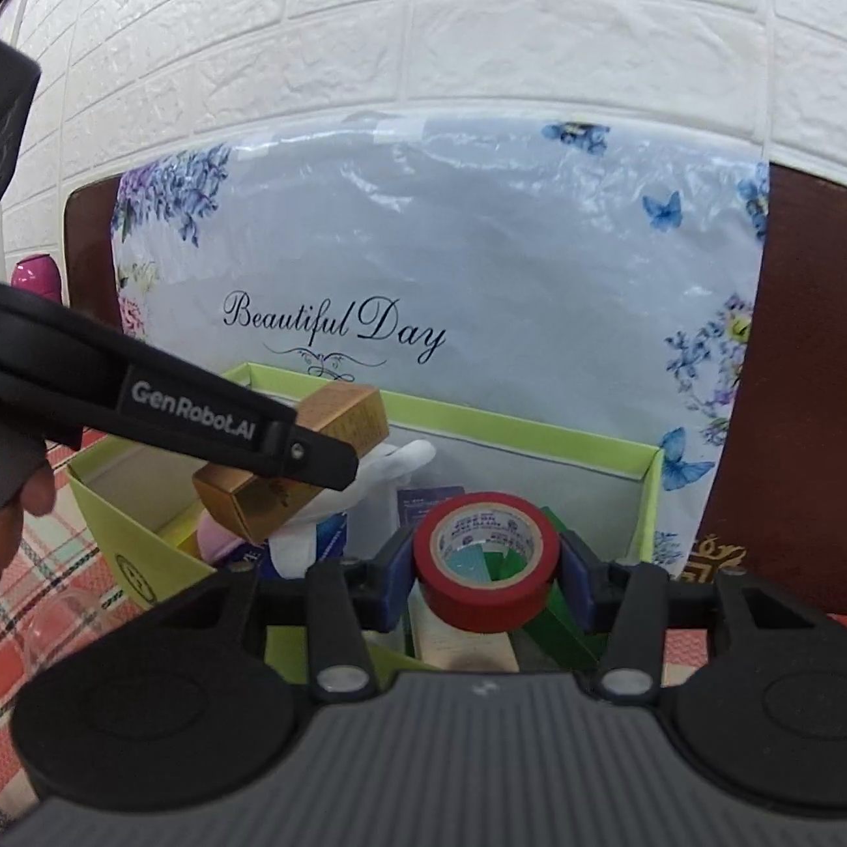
**Question:** In the real world, how wide is the red tape roll at <483, 602>? (Unit: cm) Number only.
**Answer:** 3.6

**Question:** Find the depth of the red tape roll at <483, 602>. (Unit: cm) Number only.
**Answer:** 11.2

